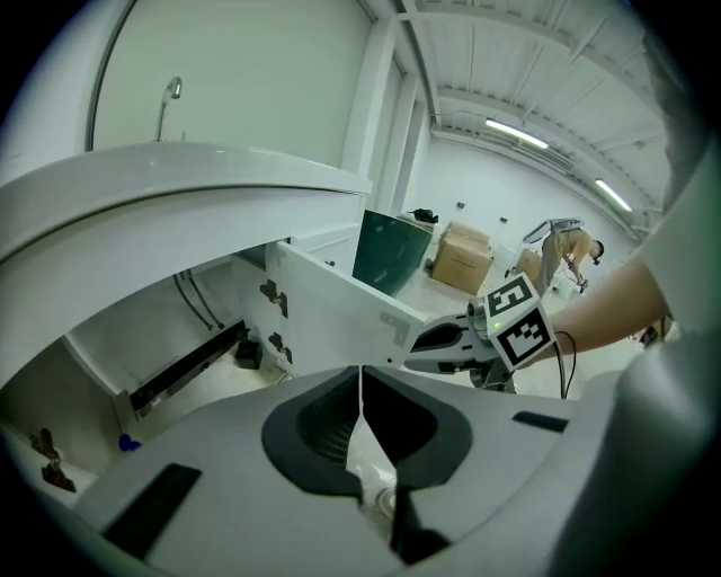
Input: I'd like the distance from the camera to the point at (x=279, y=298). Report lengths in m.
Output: 0.352 m
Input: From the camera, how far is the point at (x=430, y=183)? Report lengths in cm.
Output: 370.5 cm
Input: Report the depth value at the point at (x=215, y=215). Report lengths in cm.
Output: 16.8 cm
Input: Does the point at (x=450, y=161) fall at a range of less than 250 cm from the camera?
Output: no
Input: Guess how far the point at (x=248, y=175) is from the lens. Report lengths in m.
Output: 0.172 m
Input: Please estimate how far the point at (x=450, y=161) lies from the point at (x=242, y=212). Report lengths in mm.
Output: 4884 mm
